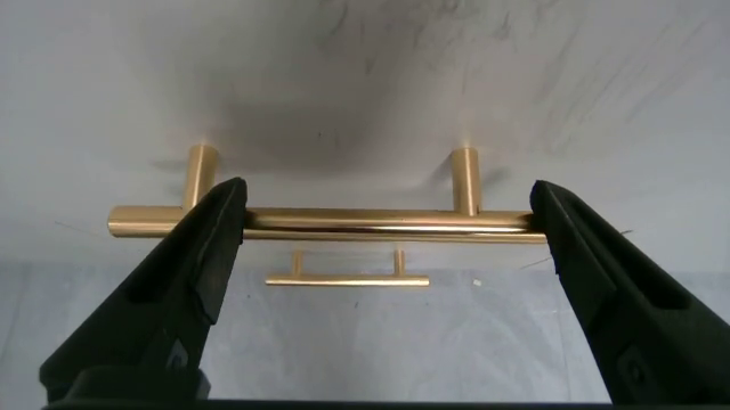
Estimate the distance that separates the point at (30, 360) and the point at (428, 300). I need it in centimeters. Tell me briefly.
Around 53.8 cm, point to point.
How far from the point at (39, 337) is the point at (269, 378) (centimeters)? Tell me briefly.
Close to 32.0 cm.
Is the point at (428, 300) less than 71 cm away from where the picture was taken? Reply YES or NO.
YES
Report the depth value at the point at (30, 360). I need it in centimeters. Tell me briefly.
49.3 cm from the camera.
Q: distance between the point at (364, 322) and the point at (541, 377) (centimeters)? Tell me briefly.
Around 23.9 cm, point to point.
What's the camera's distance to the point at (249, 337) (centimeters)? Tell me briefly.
Roughly 49.6 cm.
